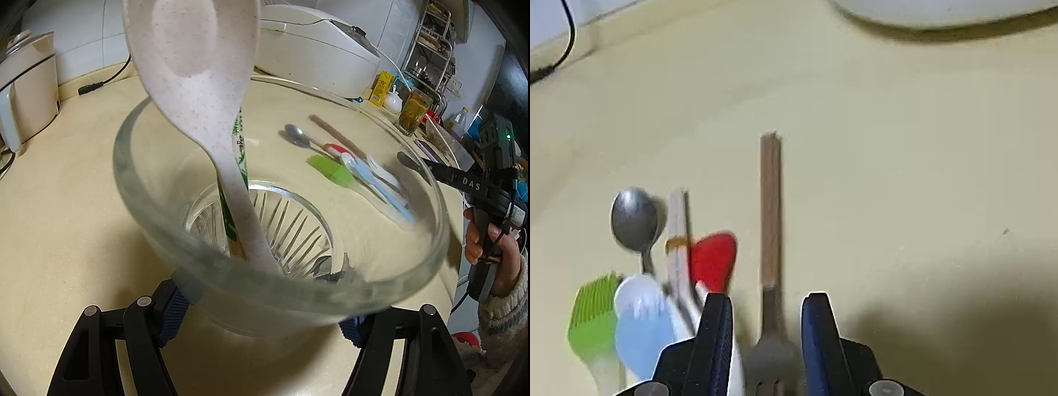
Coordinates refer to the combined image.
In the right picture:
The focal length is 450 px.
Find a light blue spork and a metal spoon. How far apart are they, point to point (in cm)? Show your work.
Light blue spork: at (641, 331), depth ~ 17.2 cm
Metal spoon: at (635, 219), depth ~ 24.2 cm
Gap in the image plane ~ 4.7 cm
Depth gap = 24.2 - 17.2 = 7.0 cm
Total distance = sqrt(gap in the image plane**2 + depth gap**2) = sqrt(4.7**2 + 7.0**2) = 8.4 cm
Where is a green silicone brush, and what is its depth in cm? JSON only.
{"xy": [594, 317], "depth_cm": 19.2}
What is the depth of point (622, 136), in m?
0.358
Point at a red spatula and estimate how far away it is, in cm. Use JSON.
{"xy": [714, 255], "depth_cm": 21.3}
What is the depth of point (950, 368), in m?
0.139
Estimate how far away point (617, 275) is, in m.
0.220
